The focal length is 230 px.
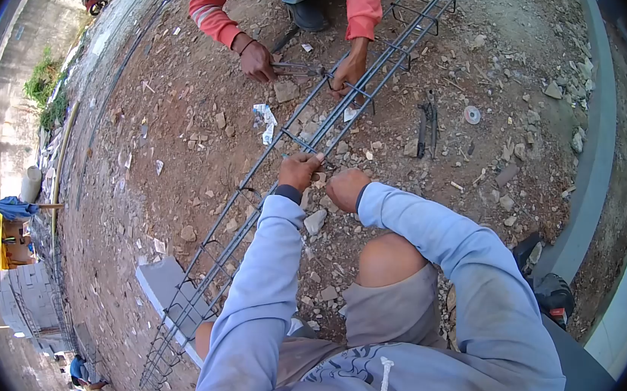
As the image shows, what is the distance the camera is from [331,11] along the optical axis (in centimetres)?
67.2

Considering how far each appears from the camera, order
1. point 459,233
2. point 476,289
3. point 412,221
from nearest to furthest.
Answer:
1. point 476,289
2. point 459,233
3. point 412,221

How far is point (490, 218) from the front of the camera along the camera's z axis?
1.788ft

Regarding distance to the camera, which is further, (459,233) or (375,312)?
(375,312)

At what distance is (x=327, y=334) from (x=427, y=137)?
0.685m

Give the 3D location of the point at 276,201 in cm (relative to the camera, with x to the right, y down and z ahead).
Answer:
(-6.1, 1.0, 38.5)

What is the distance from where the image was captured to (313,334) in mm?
671

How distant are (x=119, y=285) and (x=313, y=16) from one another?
69.02 inches

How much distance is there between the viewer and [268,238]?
0.349m

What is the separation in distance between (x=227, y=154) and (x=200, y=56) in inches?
21.06

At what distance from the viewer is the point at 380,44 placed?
2.065 feet

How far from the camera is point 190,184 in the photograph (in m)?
0.834

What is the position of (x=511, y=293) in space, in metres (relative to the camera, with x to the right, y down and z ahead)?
(0.206, 0.103, 0.160)

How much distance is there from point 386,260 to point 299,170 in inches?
9.11

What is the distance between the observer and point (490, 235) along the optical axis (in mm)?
231

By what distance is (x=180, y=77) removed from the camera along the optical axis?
34.17 inches

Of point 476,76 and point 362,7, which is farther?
point 476,76

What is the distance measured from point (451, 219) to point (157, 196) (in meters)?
1.099

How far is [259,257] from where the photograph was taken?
32.7 centimetres

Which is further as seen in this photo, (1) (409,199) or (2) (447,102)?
(2) (447,102)

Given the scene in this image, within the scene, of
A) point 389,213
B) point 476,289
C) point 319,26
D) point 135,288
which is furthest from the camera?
point 135,288

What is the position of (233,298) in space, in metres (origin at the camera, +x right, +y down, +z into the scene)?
(-0.110, 0.141, 0.284)

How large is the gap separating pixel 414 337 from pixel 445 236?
7.34 inches
